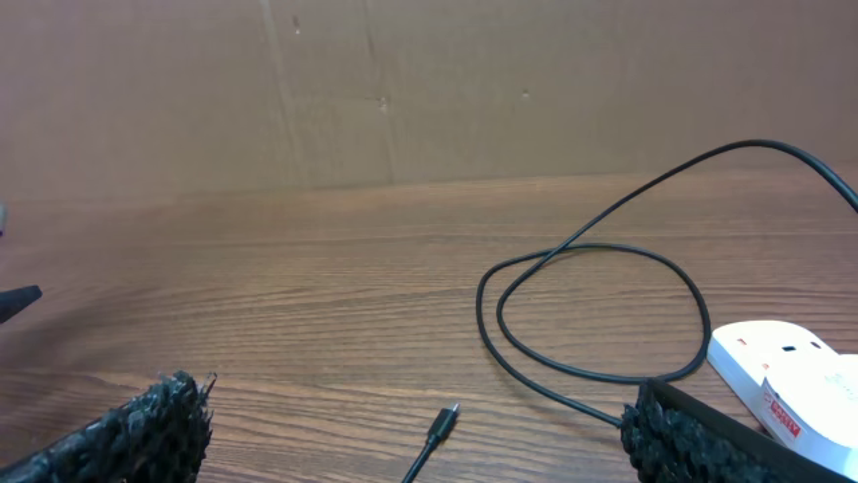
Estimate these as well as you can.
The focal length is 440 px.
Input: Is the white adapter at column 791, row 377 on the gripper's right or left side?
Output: right
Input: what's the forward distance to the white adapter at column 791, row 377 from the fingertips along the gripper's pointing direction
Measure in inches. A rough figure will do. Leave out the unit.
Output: 5
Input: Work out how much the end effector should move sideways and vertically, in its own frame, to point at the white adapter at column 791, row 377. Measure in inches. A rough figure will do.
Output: right: 8; down: 4
